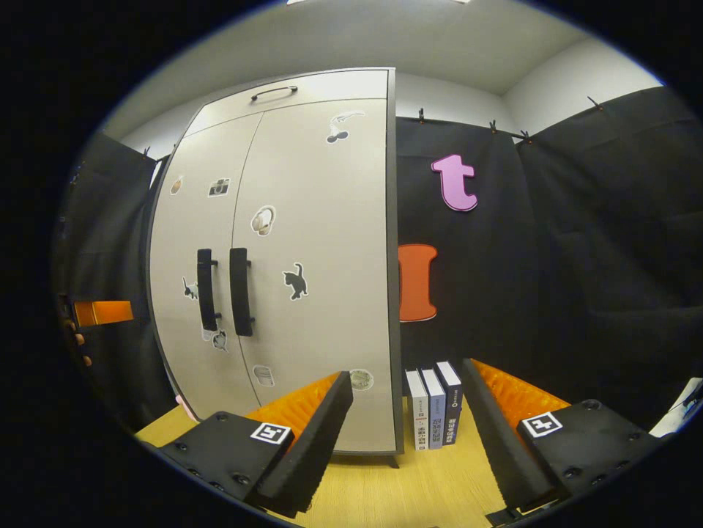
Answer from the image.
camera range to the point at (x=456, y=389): 443mm
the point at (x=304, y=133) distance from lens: 365mm
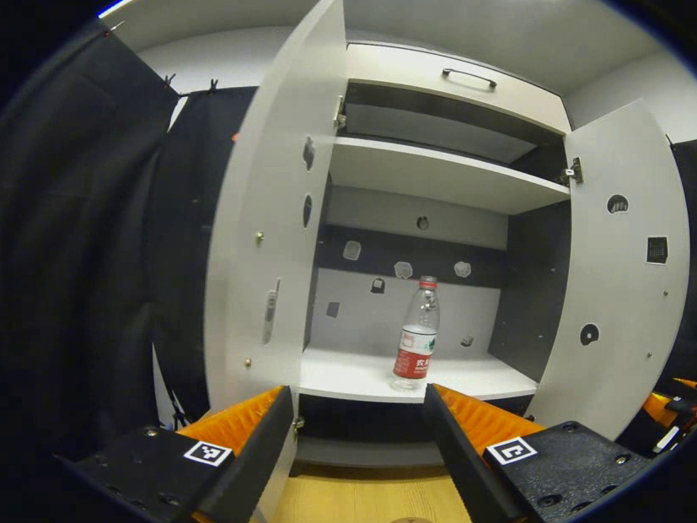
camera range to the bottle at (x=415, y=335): 401mm
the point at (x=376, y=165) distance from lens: 491mm
